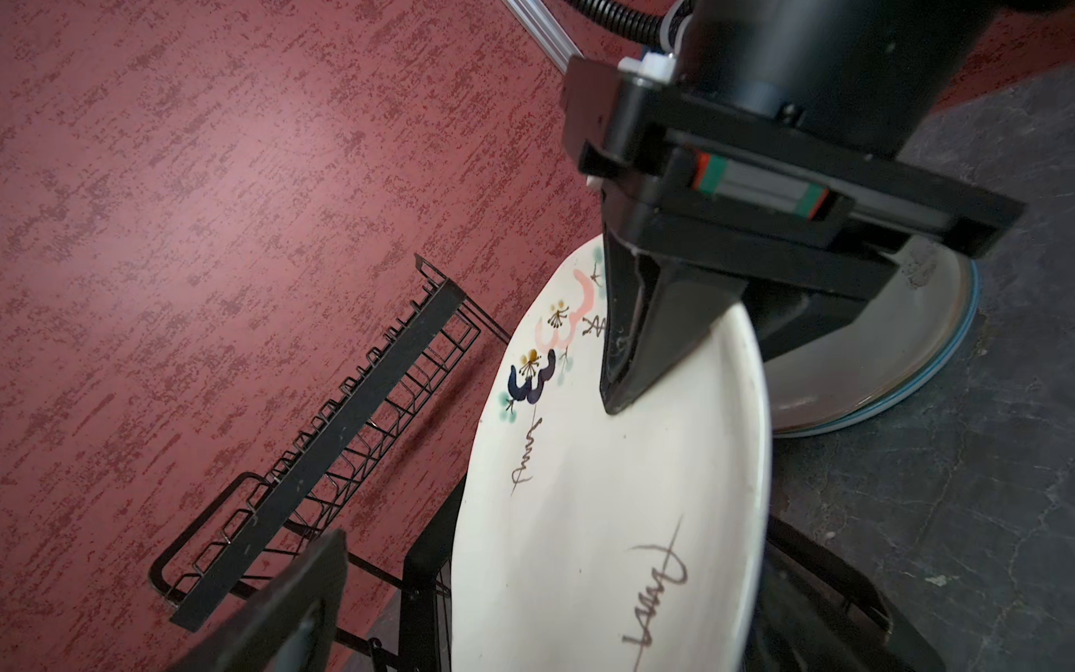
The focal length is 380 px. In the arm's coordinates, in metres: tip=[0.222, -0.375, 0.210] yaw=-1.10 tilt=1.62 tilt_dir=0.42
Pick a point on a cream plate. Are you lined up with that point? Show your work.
Cream plate: at (610, 528)
Where the gripper would land, going straight down: (625, 625)
Error right in the image ≈ 0.004 m
Error up in the image ≈ 0.026 m
Image right, in the arm's axes = (cos(yaw), sin(yaw)) = (cos(-1.10), sin(-1.10)) = (0.454, -0.891)
Image up, in the arm's axes = (-sin(yaw), cos(yaw)) = (0.891, 0.454)
Move = error right * image right + error up * image up = 0.004 * (0.454, -0.891) + 0.026 * (0.891, 0.454) = (0.025, 0.008) m
Goal = tip + move = (0.222, -0.375) + (0.025, 0.008) = (0.247, -0.367) m
Distance to move = sqrt(0.025^2 + 0.008^2) = 0.026 m
Lined up (within 0.02 m)? 0.026 >= 0.02, so no
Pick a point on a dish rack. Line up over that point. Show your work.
Dish rack: at (270, 512)
Where the gripper would land, going straight down: (625, 625)
Error right in the image ≈ -0.191 m
Error up in the image ≈ 0.114 m
Image right, in the arm's axes = (cos(yaw), sin(yaw)) = (cos(-1.10), sin(-1.10)) = (0.454, -0.891)
Image up, in the arm's axes = (-sin(yaw), cos(yaw)) = (0.891, 0.454)
Move = error right * image right + error up * image up = -0.191 * (0.454, -0.891) + 0.114 * (0.891, 0.454) = (0.015, 0.222) m
Goal = tip + move = (0.222, -0.375) + (0.015, 0.222) = (0.237, -0.153) m
Distance to move = sqrt(0.015^2 + 0.222^2) = 0.223 m
Lined up already (within 0.02 m)? 0.223 >= 0.02, so no
